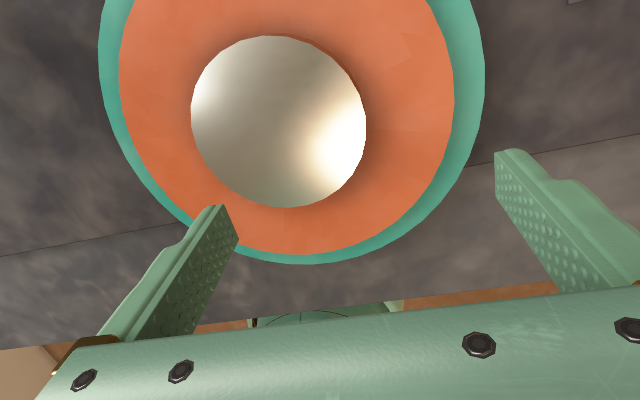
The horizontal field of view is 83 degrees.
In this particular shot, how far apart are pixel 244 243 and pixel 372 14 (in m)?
0.17

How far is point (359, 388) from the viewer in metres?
0.05

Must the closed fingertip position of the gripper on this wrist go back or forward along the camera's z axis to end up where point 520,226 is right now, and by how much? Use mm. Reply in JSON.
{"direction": "back", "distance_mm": 31}

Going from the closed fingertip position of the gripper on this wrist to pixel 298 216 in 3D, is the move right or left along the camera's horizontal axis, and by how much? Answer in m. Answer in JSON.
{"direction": "left", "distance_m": 0.029}

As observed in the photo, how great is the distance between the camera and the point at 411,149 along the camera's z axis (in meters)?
0.22

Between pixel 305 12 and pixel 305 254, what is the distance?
0.16 metres

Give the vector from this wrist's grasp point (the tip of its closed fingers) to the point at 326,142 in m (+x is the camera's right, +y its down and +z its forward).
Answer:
(-0.010, -0.032, 0.051)

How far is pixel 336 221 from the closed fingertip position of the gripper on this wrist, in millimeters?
98

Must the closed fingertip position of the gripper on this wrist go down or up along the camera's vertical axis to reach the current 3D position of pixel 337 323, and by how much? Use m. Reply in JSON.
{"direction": "down", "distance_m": 0.022}

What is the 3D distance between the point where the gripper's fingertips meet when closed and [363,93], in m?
0.08

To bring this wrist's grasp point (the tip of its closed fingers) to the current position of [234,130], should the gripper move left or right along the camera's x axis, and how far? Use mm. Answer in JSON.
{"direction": "left", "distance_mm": 62}

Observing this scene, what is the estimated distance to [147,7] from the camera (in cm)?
19.3

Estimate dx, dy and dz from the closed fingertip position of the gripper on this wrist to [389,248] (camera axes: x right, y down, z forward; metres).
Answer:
(0.045, 0.042, 0.158)

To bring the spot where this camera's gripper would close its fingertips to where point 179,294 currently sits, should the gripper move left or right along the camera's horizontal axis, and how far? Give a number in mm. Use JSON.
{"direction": "left", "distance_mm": 59}

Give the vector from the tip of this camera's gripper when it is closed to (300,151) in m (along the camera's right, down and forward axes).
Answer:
(-0.025, -0.028, 0.054)

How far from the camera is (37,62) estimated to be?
9.65 inches

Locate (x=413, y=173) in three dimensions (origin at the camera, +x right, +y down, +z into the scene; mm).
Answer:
(59, -17, 227)

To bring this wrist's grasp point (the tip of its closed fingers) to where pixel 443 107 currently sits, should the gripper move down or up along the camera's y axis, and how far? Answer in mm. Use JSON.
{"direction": "up", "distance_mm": 53}

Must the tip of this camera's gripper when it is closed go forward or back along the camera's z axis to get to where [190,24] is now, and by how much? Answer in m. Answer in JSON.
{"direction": "forward", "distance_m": 0.043}

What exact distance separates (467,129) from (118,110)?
0.22 meters
